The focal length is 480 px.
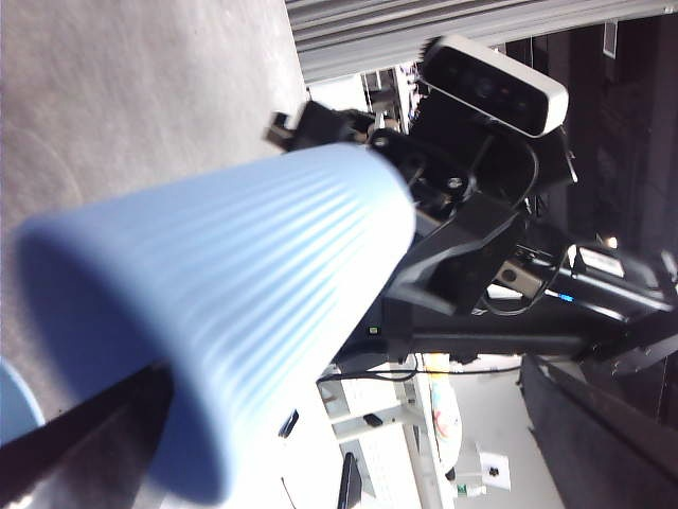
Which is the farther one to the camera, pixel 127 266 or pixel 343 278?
pixel 343 278

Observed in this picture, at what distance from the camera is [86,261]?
10.3 cm

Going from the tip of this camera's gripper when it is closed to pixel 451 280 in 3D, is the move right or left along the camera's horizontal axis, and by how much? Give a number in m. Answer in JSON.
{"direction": "right", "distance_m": 0.057}

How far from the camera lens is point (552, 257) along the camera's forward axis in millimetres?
326

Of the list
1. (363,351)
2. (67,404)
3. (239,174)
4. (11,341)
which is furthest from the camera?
(363,351)

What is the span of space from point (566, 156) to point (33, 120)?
0.943 ft

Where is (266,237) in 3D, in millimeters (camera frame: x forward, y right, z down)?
(128, -21, -5)

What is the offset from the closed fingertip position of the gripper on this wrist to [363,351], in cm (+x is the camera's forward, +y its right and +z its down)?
(37.2, 1.6, 7.0)

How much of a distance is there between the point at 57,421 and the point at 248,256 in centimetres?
5.2

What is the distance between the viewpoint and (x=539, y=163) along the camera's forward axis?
10.87 inches

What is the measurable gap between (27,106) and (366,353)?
35.7 centimetres

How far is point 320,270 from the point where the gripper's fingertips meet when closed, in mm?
30

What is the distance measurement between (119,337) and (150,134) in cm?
27.8

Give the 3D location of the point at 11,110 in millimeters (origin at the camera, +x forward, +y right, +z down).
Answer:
(236, -164, -71)

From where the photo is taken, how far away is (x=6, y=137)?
0.232 m

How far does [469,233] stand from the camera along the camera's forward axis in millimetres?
234

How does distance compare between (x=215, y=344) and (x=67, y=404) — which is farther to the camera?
(x=67, y=404)

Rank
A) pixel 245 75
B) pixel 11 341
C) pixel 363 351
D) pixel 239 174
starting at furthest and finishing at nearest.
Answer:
pixel 245 75 > pixel 363 351 > pixel 11 341 > pixel 239 174

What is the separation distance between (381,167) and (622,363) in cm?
34.3

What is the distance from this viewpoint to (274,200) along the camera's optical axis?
0.140 meters

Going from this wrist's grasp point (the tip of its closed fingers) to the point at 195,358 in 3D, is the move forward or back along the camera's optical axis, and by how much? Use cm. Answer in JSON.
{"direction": "back", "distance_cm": 2.1}

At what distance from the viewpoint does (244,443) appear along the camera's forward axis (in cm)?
10.7

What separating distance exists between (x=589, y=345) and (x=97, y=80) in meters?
0.453

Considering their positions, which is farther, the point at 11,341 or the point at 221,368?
the point at 11,341

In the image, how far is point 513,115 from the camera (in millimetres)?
245

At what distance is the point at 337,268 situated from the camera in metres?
0.145

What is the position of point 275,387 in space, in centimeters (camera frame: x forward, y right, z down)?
(11.7, -1.7, 3.2)
